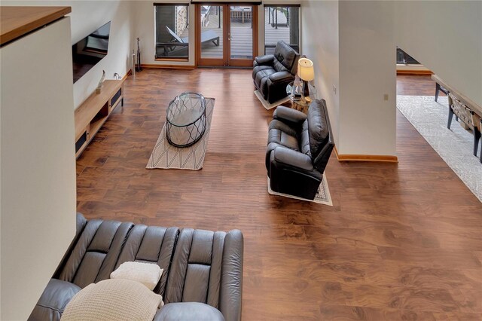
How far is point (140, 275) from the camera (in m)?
2.551
